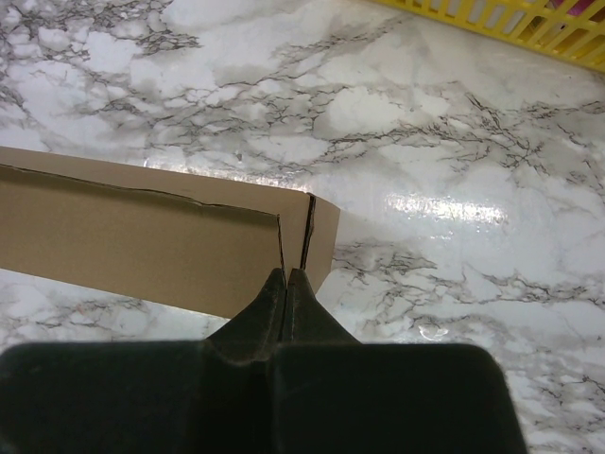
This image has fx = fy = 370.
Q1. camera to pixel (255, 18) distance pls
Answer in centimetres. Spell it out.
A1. thirty-six centimetres

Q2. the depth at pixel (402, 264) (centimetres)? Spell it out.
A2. thirty-three centimetres

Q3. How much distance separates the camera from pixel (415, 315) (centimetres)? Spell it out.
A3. thirty-three centimetres

